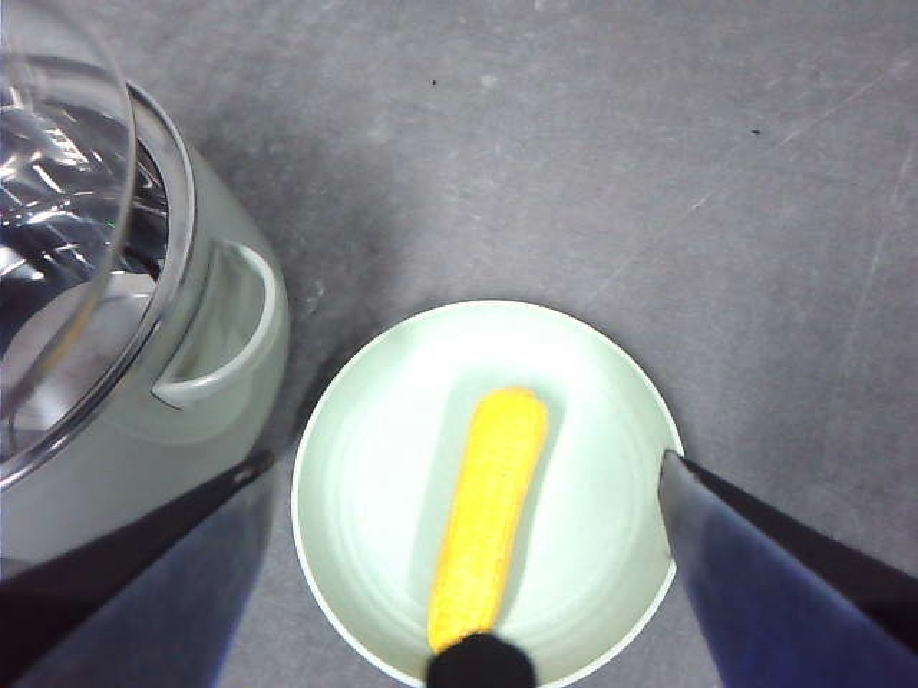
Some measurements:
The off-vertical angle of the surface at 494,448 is 87°.
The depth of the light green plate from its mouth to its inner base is 0.9in.
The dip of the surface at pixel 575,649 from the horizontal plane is 48°.
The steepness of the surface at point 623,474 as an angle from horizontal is 10°.
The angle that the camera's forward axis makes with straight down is 24°.
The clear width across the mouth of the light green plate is 7.4in.
